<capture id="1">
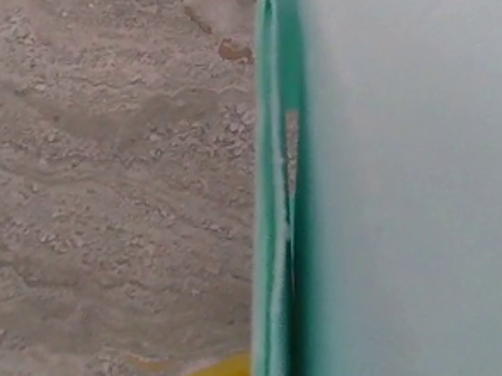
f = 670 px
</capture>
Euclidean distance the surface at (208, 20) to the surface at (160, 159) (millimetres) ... 40
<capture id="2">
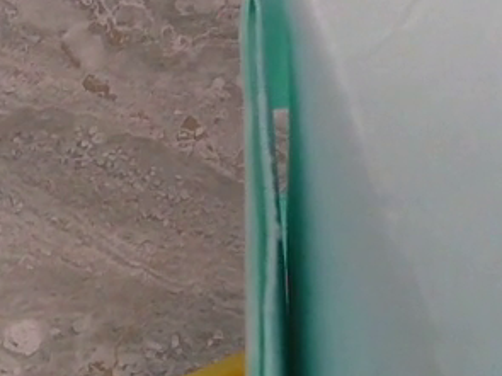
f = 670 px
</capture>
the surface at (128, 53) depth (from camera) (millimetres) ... 233
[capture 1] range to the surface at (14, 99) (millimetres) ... 176
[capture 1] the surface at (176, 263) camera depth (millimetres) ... 166
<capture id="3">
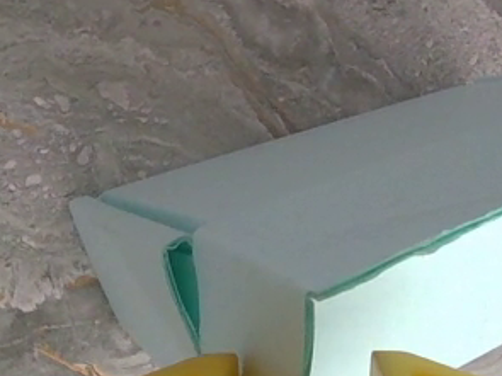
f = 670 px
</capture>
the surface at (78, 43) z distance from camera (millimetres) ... 201
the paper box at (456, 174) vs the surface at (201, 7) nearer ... paper box at (456, 174)
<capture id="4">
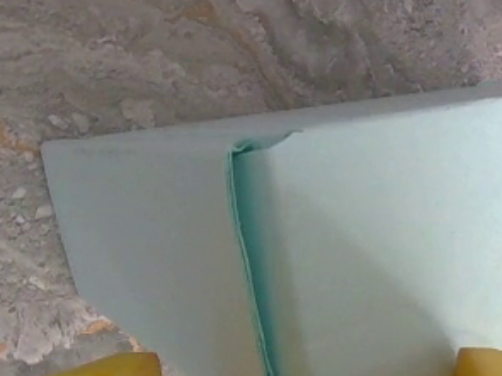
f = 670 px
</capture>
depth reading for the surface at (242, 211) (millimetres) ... 88
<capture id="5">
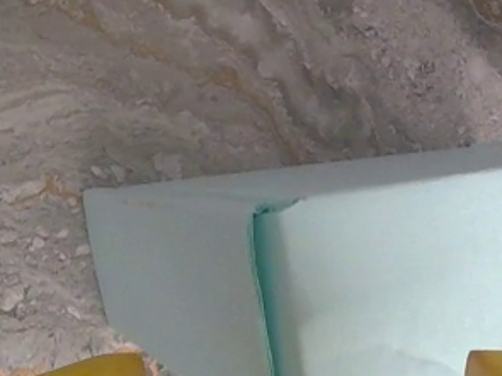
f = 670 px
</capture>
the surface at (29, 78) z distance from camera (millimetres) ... 187
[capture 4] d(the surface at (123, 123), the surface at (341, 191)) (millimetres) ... 103
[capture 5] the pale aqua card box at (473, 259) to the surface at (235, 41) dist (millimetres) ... 119
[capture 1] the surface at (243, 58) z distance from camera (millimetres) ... 175
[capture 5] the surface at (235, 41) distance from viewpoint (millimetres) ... 215
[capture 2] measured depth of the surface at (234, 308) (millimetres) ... 223
